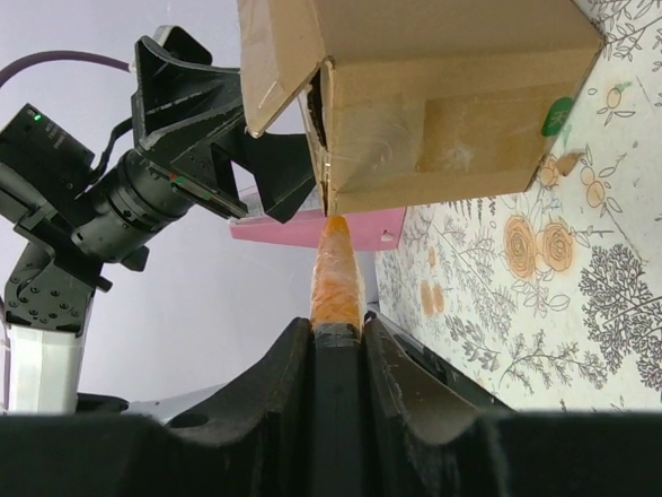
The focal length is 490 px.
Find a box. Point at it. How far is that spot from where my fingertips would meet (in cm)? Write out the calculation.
Where the fingertips would meet: at (338, 328), depth ≈ 14.9 cm
Box: at (433, 77), depth ≈ 19.7 cm
Ahead = object depth - fingertip depth = 19.7 - 14.9 = 4.8 cm
Right of the fingertips ≈ 3.8 cm
Down from the fingertips ≈ -9.6 cm
Distance = sqrt(ahead^2 + right^2 + down^2) = sqrt(4.8^2 + 3.8^2 + (-9.6)^2) = 11.4 cm
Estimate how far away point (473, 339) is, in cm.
39.3
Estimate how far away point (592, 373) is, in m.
0.242
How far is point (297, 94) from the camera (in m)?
0.193
